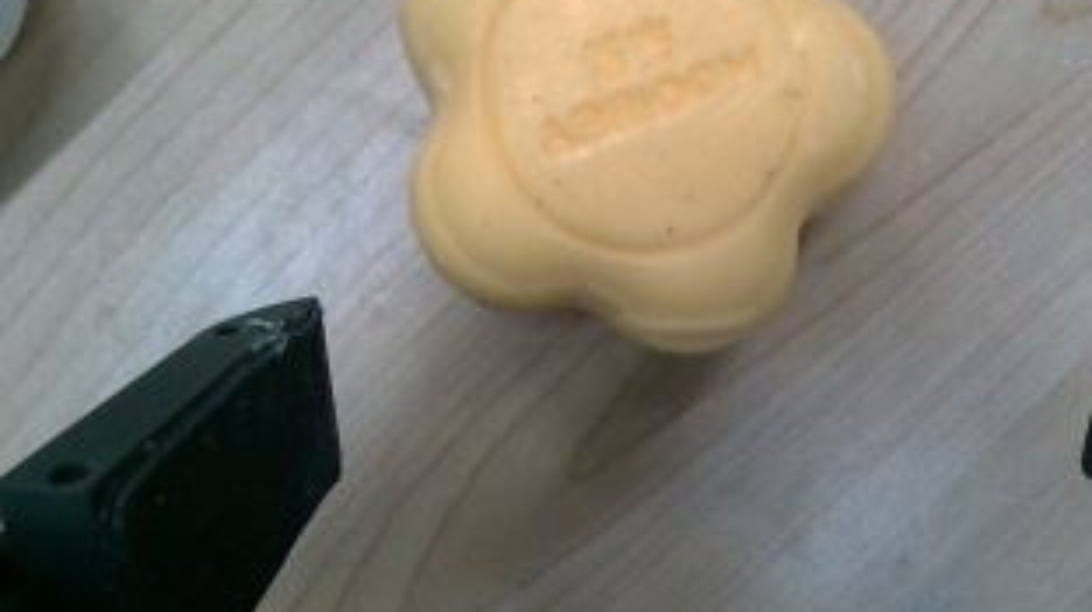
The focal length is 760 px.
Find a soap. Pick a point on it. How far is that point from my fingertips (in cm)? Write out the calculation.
Where the fingertips would meet: pixel (698, 325), depth ≈ 11.2 cm
Soap: pixel (663, 92), depth ≈ 8.6 cm
Forward = object depth - fingertip depth = 8.6 - 11.2 = -2.6 cm
Right of the fingertips ≈ -0.6 cm
Down from the fingertips ≈ -2.7 cm
Distance = sqrt(forward^2 + right^2 + down^2) = sqrt((-2.6)^2 + (-0.6)^2 + (-2.7)^2) = 3.8 cm
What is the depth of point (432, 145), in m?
0.089
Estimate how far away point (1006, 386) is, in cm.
12.8
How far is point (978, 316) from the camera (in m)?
0.127
